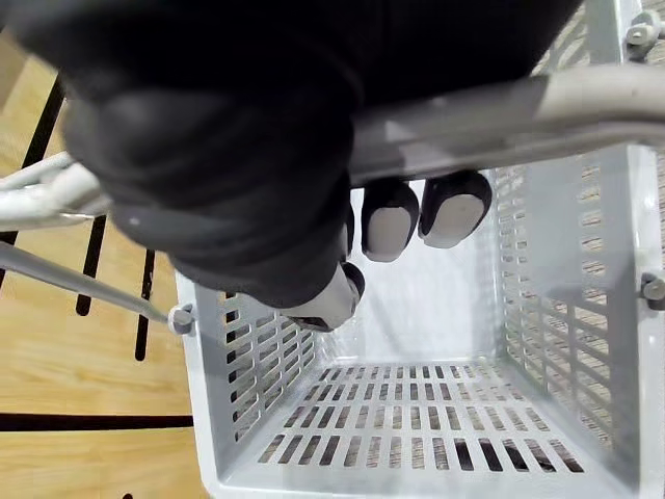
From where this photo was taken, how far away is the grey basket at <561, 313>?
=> 21.6cm.
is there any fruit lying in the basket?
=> no, it looks empty
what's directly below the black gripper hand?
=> a grey plastic basket
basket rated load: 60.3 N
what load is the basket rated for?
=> The basket is rated for 60.3 N.
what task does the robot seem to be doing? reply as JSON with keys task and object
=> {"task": "grasping by the handle", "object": "plastic basket"}
